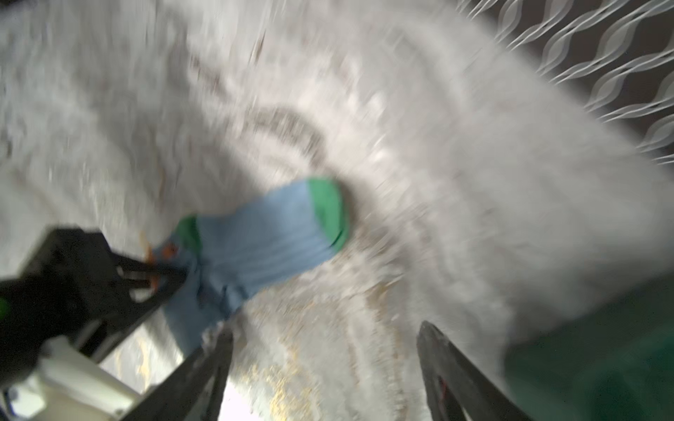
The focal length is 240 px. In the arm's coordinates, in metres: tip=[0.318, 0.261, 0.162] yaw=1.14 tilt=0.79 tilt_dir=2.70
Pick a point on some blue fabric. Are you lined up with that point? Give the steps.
Blue fabric: at (260, 244)
Spot straight below the gripper: (320, 309)
Gap right in the picture: about -0.067 m
Gap up in the picture: about 0.064 m
Picture right, in the arm's axes = (cos(yaw), sin(yaw)) = (cos(1.14), sin(1.14)) = (0.418, 0.909)
Picture up, in the arm's axes = (-sin(yaw), cos(yaw)) = (-0.909, 0.418)
Move = gap right * picture right + gap up * picture up = -0.067 * (0.418, 0.909) + 0.064 * (-0.909, 0.418) = (-0.086, -0.034) m
Goal = tip + move = (0.318, 0.261) + (-0.086, -0.034) = (0.232, 0.227) m
Length of the move = sqrt((-0.086)^2 + (-0.034)^2) = 0.092 m
Lined up (within 0.02 m)? 0.092 >= 0.02, so no
